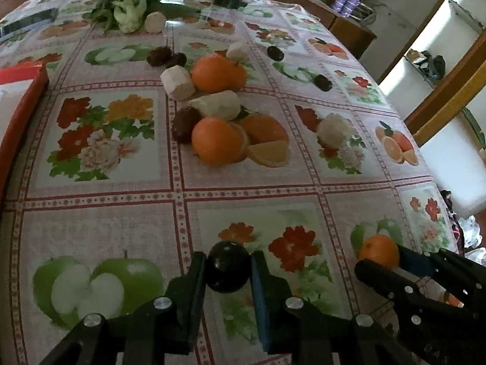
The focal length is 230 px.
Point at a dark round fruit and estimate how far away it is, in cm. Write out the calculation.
Position in the image: (227, 262)
Opposite edges: (225, 293), (230, 240)
Span in pixels = sqrt((230 - 225)**2 + (293 - 240)**2) = 53 px
Real span ~ 2.8 cm
Depth = focal length * real span / span in pixels = 230 * 2.8 / 53 = 12.2 cm
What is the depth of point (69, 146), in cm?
14.8
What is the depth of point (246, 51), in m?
0.240
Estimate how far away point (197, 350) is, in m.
0.115
